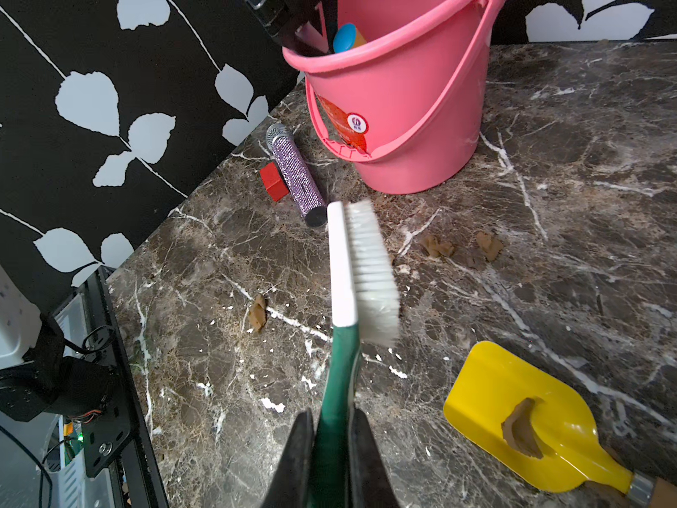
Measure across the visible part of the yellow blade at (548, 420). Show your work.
Actual size ≈ 6.8 cm
Endpoints: (512, 470), (572, 388)
Apparent size = sqrt((572 - 512)^2 + (470 - 388)^2) = 102 px
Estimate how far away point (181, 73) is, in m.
0.568
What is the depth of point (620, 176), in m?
0.269
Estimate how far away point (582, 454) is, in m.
0.186
